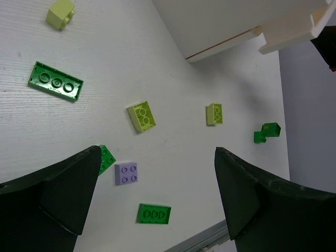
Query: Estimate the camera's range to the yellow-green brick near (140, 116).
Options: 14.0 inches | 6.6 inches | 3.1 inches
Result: 14.0 inches
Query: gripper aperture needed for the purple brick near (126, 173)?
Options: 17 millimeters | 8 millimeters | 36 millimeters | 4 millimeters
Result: 36 millimeters
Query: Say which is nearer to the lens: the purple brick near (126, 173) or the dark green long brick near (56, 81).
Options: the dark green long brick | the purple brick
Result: the dark green long brick
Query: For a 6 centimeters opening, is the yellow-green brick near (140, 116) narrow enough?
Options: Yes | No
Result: Yes
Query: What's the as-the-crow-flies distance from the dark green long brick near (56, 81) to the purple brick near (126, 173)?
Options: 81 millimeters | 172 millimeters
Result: 172 millimeters
